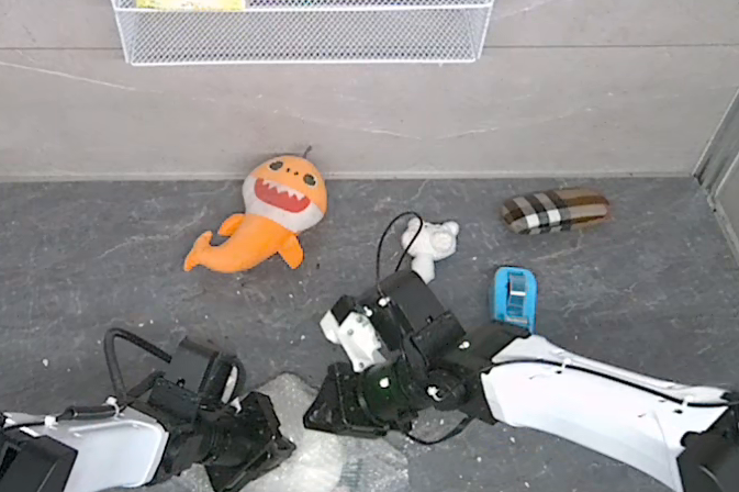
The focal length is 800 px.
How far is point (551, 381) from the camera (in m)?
0.600
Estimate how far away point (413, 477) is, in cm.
92.4
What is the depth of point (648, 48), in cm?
108.4
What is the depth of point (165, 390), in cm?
77.1
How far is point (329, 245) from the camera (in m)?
1.150
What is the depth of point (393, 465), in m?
0.929
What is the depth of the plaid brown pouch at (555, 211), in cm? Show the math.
Real size: about 16.3 cm
Endpoints: (497, 211), (613, 211)
Apparent size = 613 - 497 = 116 px
Depth = focal length * real size / apparent size = 800 * 16.3 / 116 = 112.4 cm
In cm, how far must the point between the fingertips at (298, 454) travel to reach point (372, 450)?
8.6
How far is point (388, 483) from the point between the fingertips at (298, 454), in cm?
10.8
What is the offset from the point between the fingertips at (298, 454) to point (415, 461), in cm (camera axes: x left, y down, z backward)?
-13.9, 1.3, -1.7
